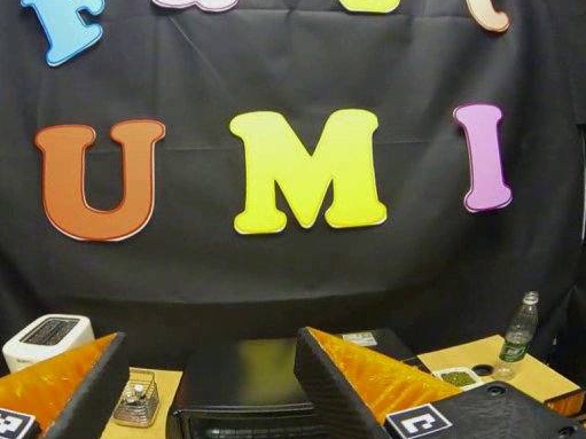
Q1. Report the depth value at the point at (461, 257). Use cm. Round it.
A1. Around 79 cm

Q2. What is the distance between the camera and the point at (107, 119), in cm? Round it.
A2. Around 66 cm

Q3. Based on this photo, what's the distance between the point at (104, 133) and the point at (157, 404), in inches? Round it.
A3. Around 24 in

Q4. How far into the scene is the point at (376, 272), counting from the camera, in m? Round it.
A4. Around 0.75 m

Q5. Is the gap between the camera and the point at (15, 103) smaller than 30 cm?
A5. No

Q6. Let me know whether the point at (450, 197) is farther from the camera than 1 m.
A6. No

